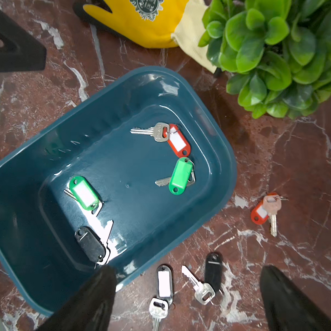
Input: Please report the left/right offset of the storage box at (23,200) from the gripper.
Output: Left by 20.0 centimetres
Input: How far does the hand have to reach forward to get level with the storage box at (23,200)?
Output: 11.9 centimetres
